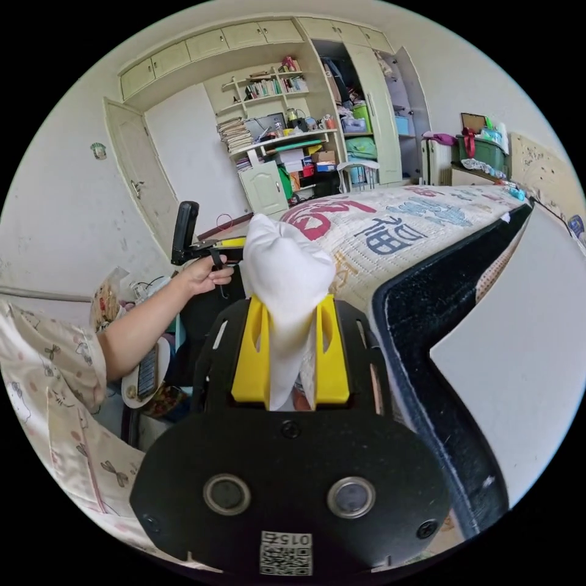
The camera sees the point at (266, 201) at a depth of 162.2cm.
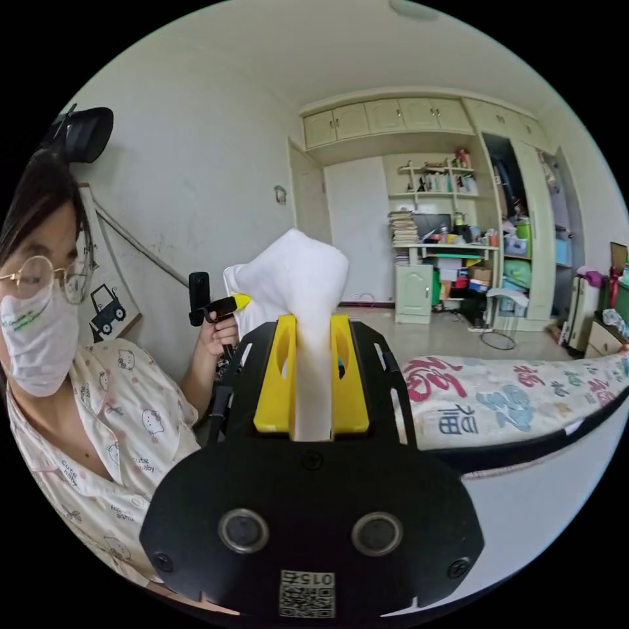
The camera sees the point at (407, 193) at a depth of 173.5cm.
